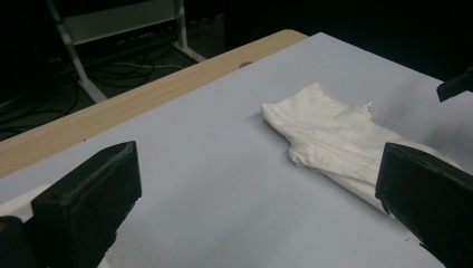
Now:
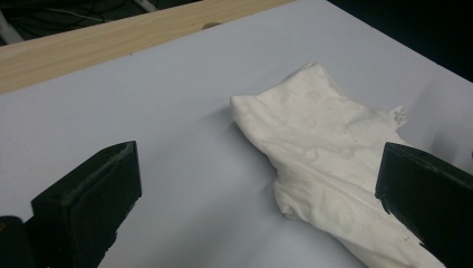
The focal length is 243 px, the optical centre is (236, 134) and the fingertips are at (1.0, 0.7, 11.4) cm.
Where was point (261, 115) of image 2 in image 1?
[279, 114]
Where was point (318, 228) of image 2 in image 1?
[312, 167]
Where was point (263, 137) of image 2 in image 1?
[280, 124]
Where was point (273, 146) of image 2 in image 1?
[286, 128]
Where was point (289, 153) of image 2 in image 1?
[296, 131]
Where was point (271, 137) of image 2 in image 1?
[285, 124]
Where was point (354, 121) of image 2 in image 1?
[340, 114]
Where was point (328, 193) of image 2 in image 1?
[318, 149]
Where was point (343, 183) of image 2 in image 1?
[328, 145]
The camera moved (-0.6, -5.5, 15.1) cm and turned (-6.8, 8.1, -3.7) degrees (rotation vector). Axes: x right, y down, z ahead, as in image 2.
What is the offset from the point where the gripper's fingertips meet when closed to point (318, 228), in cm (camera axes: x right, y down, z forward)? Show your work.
Match in image 1: (312, 167)
Lens distortion: small
Corrected for the turn = (312, 167) rotated by (6.8, -8.1, 3.7) degrees = (274, 141)
Parallax in y = 141 - 228 = -87 px
Pixels from centre = 141 - 134 = 7 px
Depth = (focal length * move down - pixels from centre * move ahead) / parallax = (243 * (-5.5) - 7 * 15.1) / (-87) = (-1336.5 - 105.7) / (-87) = -1442.2 / (-87) = 16.6 cm
Right of the camera = (x - centre x) * depth / focal length = (318 - 236) * 16.6 / 243 = 5.6 cm
Down from the camera = (y - centre y) * depth / focal length = (228 - 134) * 16.6 / 243 = 6.4 cm
Offset = (right, down, depth) - fingertips = (5.6, 6.4, 16.6) - (1.0, 0.7, 11.4) = (4.6, 5.7, 5.2) cm
Is that point where the fingertips would close? no
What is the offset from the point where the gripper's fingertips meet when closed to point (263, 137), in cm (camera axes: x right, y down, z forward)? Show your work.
Match in image 1: (280, 124)
Lens distortion: small
Corrected for the turn = (280, 124) rotated by (6.8, -8.1, 3.7) degrees = (247, 97)
Parallax in y = 97 - 137 = -40 px
Pixels from centre = 97 - 134 = -37 px
Depth = (focal length * move down - pixels from centre * move ahead) / parallax = (243 * (-5.5) - (-37) * 15.1) / (-40) = (-1336.5 - (-558.7)) / (-40) = -777.8 / (-40) = 19.4 cm
Right of the camera = (x - centre x) * depth / focal length = (263 - 236) * 19.4 / 243 = 2.2 cm
Down from the camera = (y - centre y) * depth / focal length = (137 - 134) * 19.4 / 243 = 0.2 cm
Offset = (right, down, depth) - fingertips = (2.2, 0.2, 19.4) - (1.0, 0.7, 11.4) = (1.2, -0.5, 8.0) cm
Is that point where the fingertips would close? no
